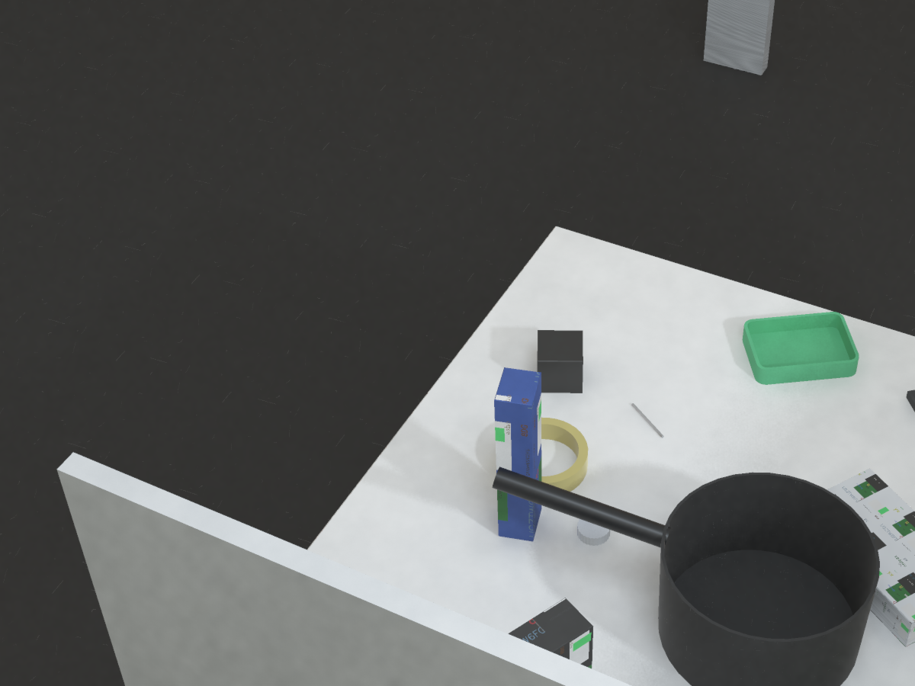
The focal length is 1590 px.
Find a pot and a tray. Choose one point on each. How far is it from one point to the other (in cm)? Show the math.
Pot: pixel (748, 576), depth ≈ 159.2 cm
Tray: pixel (800, 347), depth ≈ 182.9 cm
Gap in the image plane ≈ 25.0 cm
Depth gap = 182.9 − 159.2 = 23.7 cm
Total distance = √(gap in the image plane² + depth gap²) = √(25.0² + 23.7²) = 34.4 cm
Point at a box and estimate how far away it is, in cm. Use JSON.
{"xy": [518, 447], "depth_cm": 154.6}
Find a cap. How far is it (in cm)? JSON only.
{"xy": [592, 533], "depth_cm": 163.1}
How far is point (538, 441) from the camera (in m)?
1.581
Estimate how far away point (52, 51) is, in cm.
355.2
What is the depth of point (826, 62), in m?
3.402
